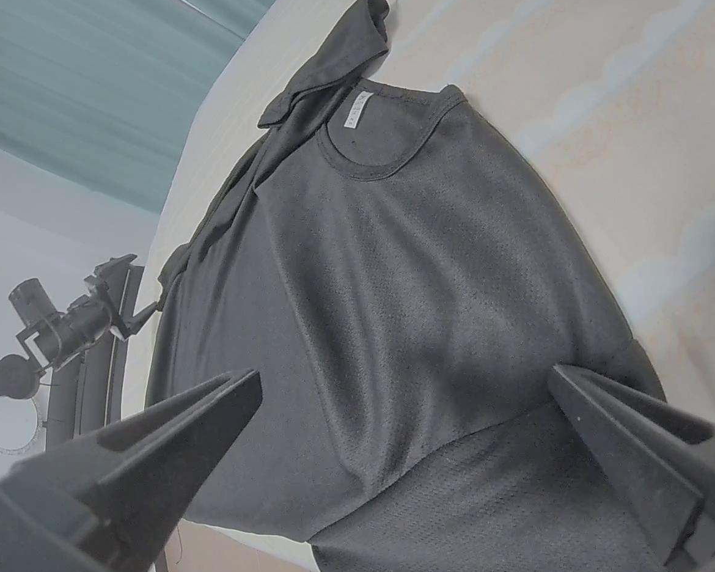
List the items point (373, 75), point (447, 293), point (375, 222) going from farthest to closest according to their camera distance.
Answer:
point (373, 75) → point (375, 222) → point (447, 293)

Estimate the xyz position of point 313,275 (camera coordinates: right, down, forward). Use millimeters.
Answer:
(-27, -6, 194)

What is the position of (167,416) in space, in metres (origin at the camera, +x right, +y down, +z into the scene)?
(-0.045, 0.032, 0.070)

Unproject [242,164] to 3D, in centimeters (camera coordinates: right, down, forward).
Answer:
(-14.1, -13.9, 35.1)

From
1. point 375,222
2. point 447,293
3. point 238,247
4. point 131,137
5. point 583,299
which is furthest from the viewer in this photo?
point 131,137

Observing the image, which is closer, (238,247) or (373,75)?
(373,75)

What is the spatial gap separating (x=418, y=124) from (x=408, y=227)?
0.201ft

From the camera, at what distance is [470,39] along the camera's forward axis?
0.478ft

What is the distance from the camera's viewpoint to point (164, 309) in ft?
1.486

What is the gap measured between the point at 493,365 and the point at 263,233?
22.6 cm

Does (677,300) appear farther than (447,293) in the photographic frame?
No

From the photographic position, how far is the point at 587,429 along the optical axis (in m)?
0.070

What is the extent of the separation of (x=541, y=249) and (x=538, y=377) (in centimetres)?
4.4

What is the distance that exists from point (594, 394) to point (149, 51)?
1.998 meters

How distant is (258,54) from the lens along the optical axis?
24.19 inches

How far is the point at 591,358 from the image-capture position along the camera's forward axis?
84 millimetres

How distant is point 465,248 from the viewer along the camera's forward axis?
12.3 centimetres

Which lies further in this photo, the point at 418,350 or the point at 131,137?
the point at 131,137

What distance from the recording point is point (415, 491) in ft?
0.378

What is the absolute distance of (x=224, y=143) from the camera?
20.51 inches

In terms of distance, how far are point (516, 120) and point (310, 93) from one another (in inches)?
6.90

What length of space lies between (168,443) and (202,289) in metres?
0.330

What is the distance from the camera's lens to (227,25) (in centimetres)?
116.0
